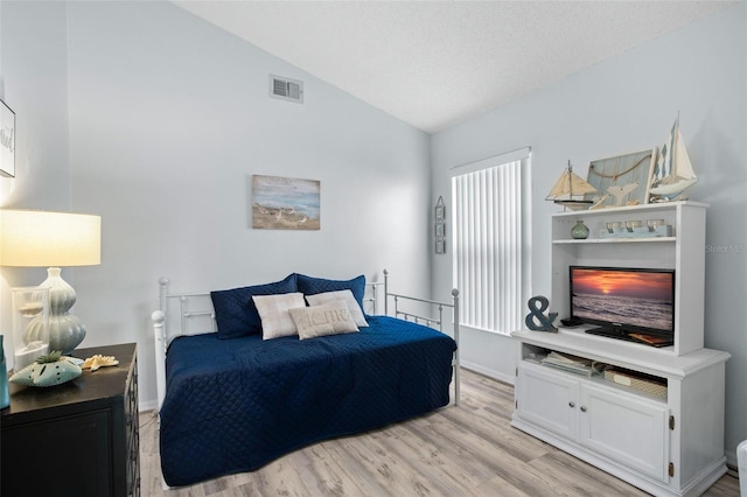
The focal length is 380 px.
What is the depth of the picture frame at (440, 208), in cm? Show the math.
Edges: (439, 196), (439, 222)
Actual size: about 30.1 cm
Size in pixels = 222 - 196 = 26 px
Depth = focal length * actual size / size in pixels = 380 * 30.1 / 26 = 439.9 cm
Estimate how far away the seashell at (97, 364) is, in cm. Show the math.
Edges: (81, 367), (116, 358)
Actual size: about 15.1 cm
Size in pixels = sqrt((116 - 81)^2 + (367 - 358)^2) = 36 px
Depth = focal length * actual size / size in pixels = 380 * 15.1 / 36 = 159.4 cm
